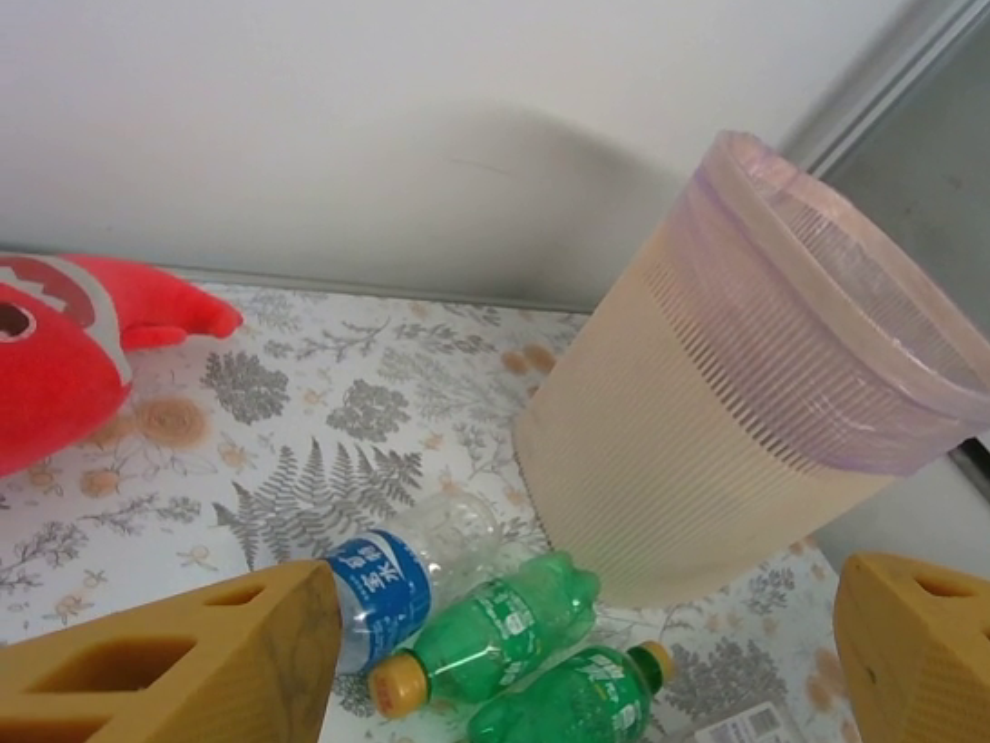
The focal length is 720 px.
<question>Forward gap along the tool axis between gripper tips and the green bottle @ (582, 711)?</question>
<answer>Close to 0.199 m.</answer>
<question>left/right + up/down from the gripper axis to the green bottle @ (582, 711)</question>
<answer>Go 0.002 m right and 0.296 m down.</answer>
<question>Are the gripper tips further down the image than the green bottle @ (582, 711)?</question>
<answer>No.</answer>
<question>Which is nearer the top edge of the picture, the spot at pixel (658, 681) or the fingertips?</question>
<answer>The fingertips are closer to the top edge than the spot at pixel (658, 681).</answer>
